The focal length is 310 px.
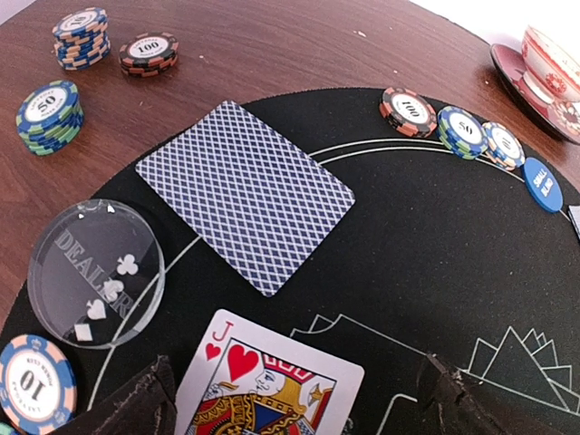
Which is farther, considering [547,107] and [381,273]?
[547,107]

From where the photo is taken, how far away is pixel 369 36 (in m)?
0.235

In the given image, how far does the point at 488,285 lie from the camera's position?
13.6cm

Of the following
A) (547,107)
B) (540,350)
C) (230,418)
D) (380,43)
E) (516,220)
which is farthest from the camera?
(547,107)

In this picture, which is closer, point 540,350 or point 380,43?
point 540,350

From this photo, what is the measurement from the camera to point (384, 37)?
0.791 ft

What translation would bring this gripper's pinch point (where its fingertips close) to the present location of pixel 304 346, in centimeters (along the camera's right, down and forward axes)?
(0.2, -0.5, 1.6)

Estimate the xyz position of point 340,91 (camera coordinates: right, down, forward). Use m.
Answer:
(0.029, -0.077, 0.181)

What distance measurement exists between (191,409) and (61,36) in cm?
22.3

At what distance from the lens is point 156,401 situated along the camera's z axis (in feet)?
0.251

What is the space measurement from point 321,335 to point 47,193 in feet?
0.473

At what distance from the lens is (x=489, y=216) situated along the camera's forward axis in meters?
0.159

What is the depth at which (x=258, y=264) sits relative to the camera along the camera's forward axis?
119 millimetres

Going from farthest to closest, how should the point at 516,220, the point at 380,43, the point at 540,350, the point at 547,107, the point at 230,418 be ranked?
the point at 547,107 > the point at 380,43 > the point at 516,220 > the point at 540,350 > the point at 230,418

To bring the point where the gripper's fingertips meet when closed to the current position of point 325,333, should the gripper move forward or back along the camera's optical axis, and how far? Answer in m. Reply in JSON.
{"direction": "forward", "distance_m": 0.021}

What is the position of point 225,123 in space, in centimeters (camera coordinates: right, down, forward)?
(-3.5, -4.6, 14.8)

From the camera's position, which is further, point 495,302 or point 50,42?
point 50,42

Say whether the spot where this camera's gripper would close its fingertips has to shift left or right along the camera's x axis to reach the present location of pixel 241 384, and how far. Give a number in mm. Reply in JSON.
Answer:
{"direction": "left", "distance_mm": 20}

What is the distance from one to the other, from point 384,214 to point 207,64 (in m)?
0.143

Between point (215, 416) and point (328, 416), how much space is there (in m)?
0.041

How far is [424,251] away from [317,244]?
54mm

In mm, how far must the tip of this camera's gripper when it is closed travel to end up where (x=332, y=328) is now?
28

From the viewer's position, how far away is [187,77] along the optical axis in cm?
16.9

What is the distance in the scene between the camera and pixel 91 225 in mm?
106

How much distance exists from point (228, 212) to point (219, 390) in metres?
0.071

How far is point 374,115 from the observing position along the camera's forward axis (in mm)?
177

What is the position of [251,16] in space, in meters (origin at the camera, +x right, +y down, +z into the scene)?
(-0.035, -0.164, 0.218)
